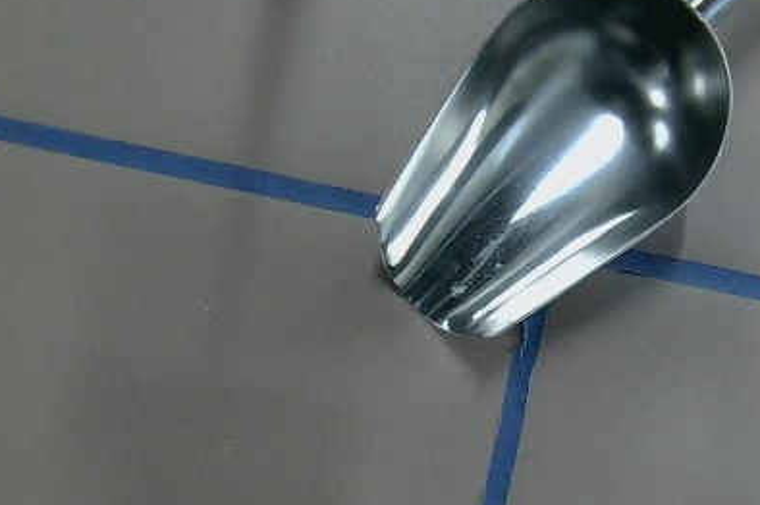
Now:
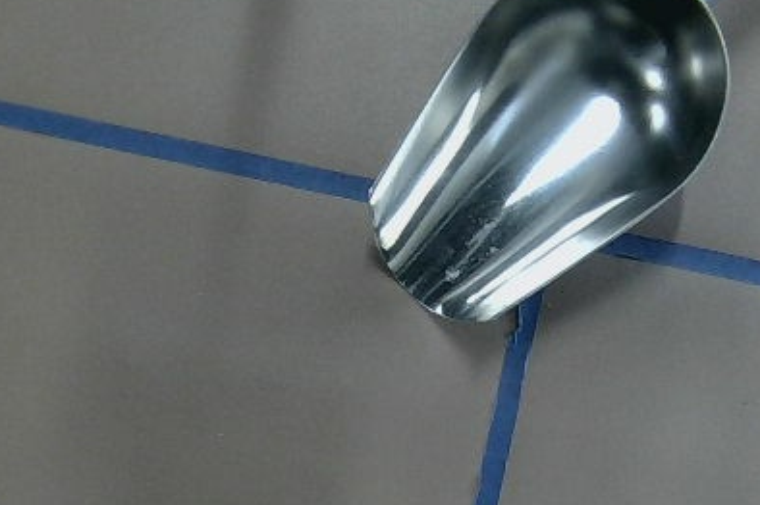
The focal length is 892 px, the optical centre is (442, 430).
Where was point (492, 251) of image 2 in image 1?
[498, 267]
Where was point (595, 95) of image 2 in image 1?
[599, 113]
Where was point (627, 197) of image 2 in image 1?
[632, 214]
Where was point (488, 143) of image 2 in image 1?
[494, 160]
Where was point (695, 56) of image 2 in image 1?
[698, 75]
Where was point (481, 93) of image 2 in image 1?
[487, 111]
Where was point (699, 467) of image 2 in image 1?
[702, 481]
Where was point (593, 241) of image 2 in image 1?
[598, 258]
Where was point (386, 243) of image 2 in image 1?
[393, 260]
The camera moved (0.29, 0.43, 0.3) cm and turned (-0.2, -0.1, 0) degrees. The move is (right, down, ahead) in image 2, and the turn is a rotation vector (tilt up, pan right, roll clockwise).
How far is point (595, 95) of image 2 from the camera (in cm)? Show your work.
Match in image 1: (599, 113)
Lens distortion: small
Without the rotation = (599, 113) rotated by (0.2, 0.1, 0) degrees = (601, 109)
Disparity in y = 109 − 95 = 14 px
Pixels from centre = 109 − 430 = -321 px
Depth = (focal length × move down − pixels from centre × move ahead) / disparity = (892 × 0.43 − (-321) × 0.3) / 14 = (383.56 − (-96.3)) / 14 = 479.86 / 14 = 34.3 cm
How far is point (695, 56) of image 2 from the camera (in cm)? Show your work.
Match in image 1: (698, 75)
Lens distortion: small
Without the rotation = (698, 75) rotated by (0.2, 0.1, 0) degrees = (700, 71)
Disparity in y = 71 − 56 = 15 px
Pixels from centre = 71 − 430 = -359 px
Depth = (focal length × move down − pixels from centre × move ahead) / disparity = (892 × 0.43 − (-359) × 0.3) / 15 = (383.56 − (-107.7)) / 15 = 491.26 / 15 = 32.8 cm
